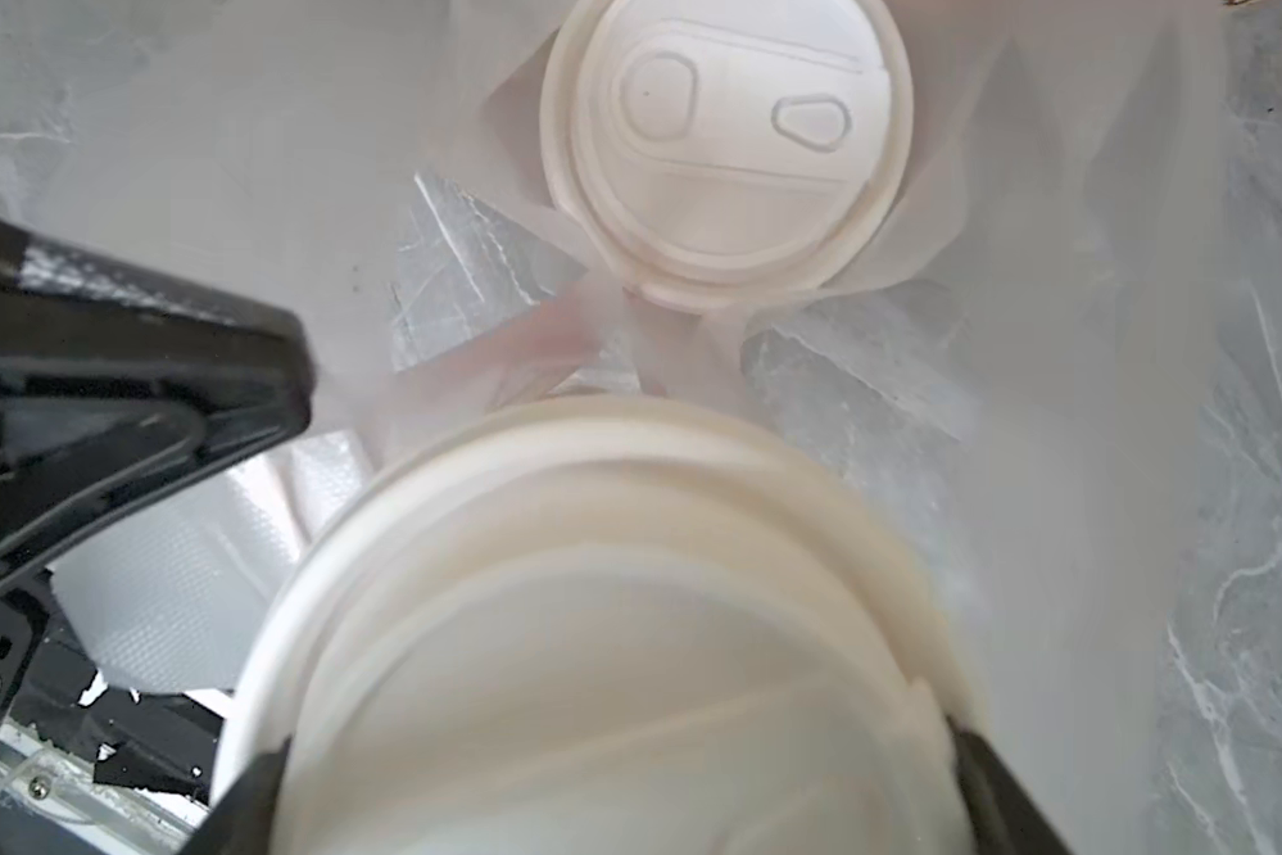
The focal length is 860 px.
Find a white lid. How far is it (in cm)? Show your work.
Position in the image: (602, 678)
Opposite edges: (223, 740), (948, 740)
Size in the image = 948 − 223 = 725 px
True size ≈ 7.5 cm
Distance = focal length × true size ÷ size in the image = 860 × 7.5 ÷ 725 = 8.9 cm
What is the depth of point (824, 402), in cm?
37.5
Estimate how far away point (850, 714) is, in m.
0.080
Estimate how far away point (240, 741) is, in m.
0.094
